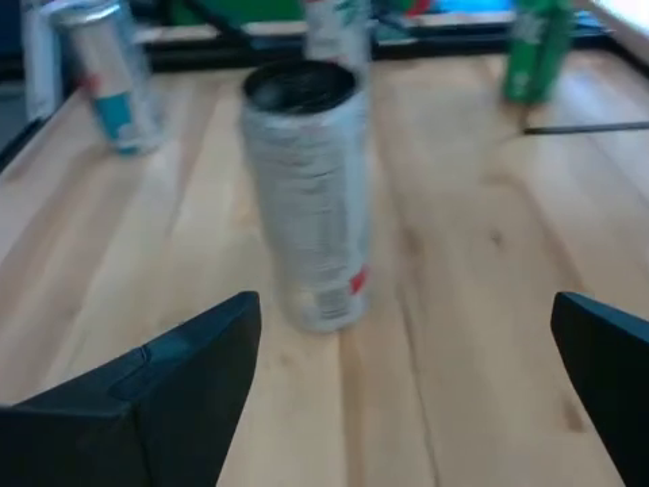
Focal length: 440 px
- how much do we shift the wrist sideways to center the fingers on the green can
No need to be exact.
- 15 centimetres to the right
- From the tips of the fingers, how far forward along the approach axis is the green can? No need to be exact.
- 38 centimetres
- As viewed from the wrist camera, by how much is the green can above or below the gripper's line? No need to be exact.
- 10 centimetres up
